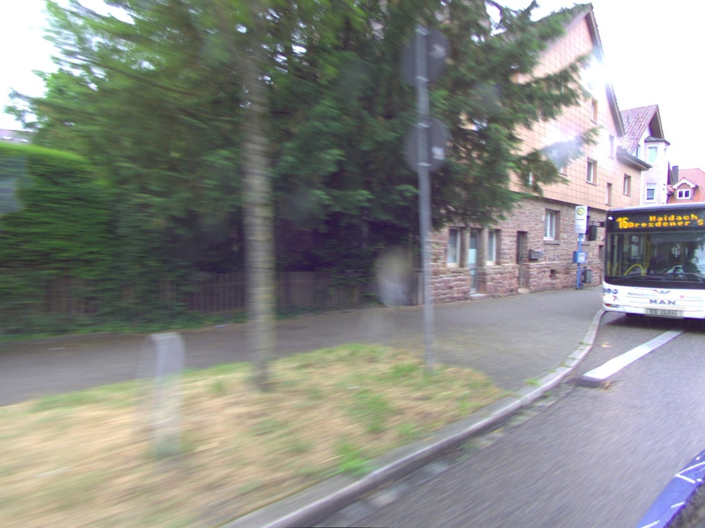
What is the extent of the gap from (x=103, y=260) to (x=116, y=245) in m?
0.38

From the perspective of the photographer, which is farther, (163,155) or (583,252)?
(583,252)

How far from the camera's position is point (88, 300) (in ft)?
19.4

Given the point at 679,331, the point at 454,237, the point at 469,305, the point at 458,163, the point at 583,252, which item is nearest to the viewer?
the point at 458,163

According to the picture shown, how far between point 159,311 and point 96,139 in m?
2.83

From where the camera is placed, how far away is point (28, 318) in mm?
5440

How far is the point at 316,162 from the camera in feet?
19.6

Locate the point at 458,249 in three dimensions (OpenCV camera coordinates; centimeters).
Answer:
(322, -42, 1338)

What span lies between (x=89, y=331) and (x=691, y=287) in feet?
37.9

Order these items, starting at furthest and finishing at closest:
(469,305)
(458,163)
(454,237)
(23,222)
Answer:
(454,237) → (469,305) → (458,163) → (23,222)

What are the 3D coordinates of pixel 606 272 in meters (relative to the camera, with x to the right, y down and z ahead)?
(6.21, 0.19, 10.94)

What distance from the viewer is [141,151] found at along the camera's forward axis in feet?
20.1

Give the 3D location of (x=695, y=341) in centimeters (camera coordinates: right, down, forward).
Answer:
(649, 141, 850)

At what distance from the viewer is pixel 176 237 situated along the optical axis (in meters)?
6.92

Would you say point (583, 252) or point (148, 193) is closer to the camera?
point (148, 193)

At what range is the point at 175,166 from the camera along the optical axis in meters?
6.83

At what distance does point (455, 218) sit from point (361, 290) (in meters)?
2.61

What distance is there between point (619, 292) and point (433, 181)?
19.0 feet

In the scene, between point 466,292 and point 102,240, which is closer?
point 102,240

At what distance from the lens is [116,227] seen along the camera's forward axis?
6.93m

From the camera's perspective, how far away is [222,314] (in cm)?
746

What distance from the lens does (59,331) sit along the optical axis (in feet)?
18.7

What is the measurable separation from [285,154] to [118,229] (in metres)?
2.71
